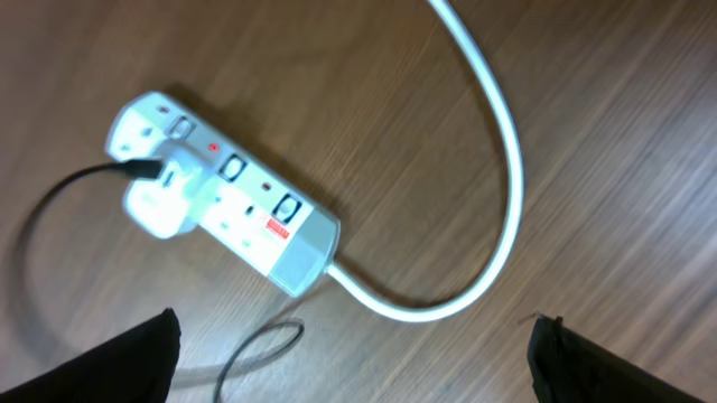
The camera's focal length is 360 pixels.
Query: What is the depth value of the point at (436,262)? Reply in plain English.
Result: Roughly 27.7 cm from the viewpoint.
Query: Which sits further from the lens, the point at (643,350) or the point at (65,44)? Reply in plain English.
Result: Looks like the point at (65,44).
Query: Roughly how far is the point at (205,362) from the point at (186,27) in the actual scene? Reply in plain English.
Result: Looks like 29.3 cm.
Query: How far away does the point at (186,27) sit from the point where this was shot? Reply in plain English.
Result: 30.4 cm.
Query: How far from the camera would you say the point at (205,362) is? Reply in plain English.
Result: 32.6 cm, roughly.
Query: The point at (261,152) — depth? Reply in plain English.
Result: Estimated at 29.9 cm.
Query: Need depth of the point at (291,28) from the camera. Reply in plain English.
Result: Looks like 28.6 cm.
